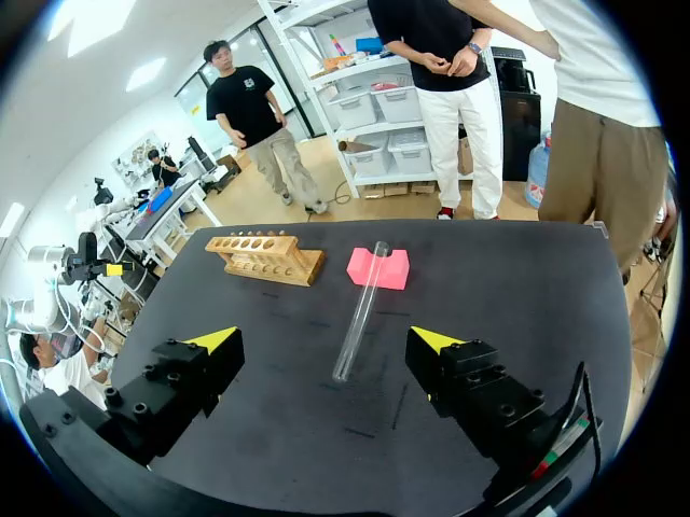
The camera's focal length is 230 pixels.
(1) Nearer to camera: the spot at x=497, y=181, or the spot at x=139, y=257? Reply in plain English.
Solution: It's the spot at x=497, y=181.
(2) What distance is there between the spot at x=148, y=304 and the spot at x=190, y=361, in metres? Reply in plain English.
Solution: They're about 0.757 m apart.
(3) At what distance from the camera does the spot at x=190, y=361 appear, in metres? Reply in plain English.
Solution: Roughly 0.060 m from the viewpoint.
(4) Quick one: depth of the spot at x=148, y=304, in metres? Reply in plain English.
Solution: 0.557 m.
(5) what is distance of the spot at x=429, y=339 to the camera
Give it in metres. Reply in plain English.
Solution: Roughly 0.088 m.
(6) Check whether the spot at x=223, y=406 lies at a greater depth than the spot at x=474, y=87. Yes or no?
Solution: No
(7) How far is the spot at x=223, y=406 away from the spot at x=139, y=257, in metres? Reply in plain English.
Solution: Around 3.764 m, point to point.
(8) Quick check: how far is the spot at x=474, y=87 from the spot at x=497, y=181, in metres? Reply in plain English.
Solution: Just about 0.509 m.
